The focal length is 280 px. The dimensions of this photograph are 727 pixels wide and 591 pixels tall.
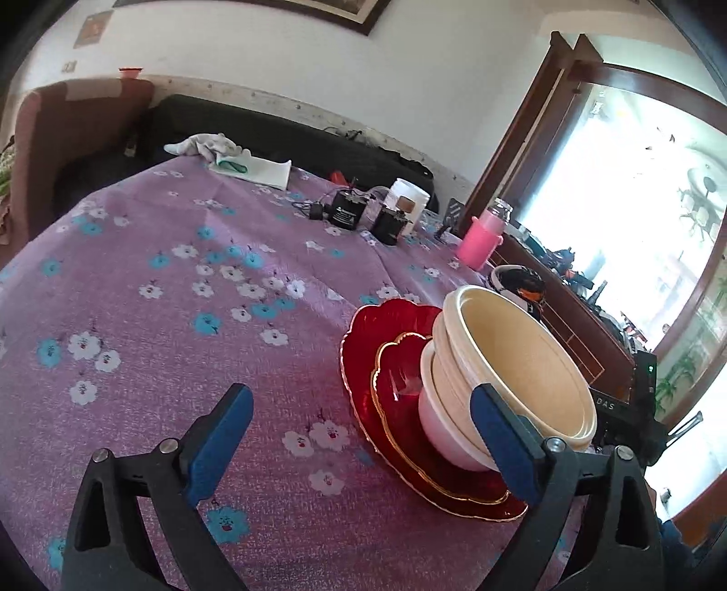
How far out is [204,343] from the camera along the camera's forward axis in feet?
0.569

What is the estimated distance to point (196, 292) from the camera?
8.11 inches

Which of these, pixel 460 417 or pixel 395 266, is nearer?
pixel 460 417

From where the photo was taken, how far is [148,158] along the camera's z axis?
0.970 metres

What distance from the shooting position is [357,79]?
1274mm

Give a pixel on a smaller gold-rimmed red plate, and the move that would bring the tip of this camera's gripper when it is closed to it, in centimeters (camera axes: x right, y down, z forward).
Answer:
[395, 378], offset (2.6, 1.9, 7.5)

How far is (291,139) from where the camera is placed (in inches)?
50.61

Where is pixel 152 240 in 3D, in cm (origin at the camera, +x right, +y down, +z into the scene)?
(-21.4, -6.7, 22.0)

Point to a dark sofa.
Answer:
(273, 137)

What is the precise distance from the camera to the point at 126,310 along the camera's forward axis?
0.500ft

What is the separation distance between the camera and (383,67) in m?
1.242

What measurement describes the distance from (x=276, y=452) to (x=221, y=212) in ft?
1.045

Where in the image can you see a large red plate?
(368, 337)

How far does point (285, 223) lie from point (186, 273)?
193 millimetres

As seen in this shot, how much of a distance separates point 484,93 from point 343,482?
2.205 meters

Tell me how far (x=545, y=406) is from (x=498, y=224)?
524 mm

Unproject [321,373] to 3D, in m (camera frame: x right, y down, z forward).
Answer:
(-0.031, 0.051, 0.206)

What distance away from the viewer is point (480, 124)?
5.095ft

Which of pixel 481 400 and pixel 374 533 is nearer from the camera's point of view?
pixel 481 400

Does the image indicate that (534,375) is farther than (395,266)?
No
